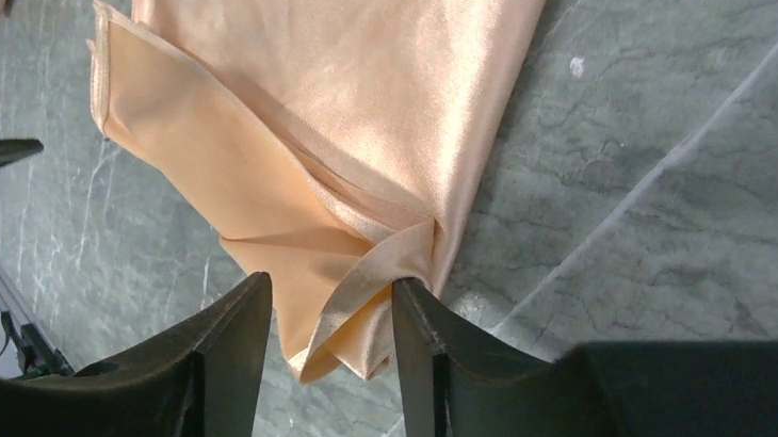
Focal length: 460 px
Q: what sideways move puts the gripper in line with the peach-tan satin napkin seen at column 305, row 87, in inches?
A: Left 0.5 inches.
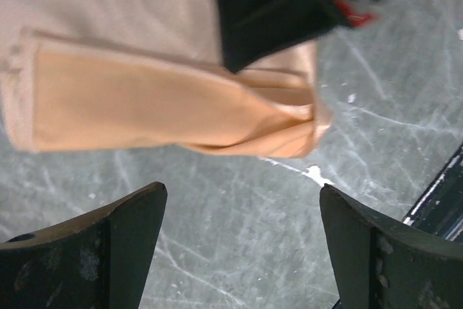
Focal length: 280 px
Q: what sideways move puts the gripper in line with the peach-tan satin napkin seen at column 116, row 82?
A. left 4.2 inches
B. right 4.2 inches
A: A
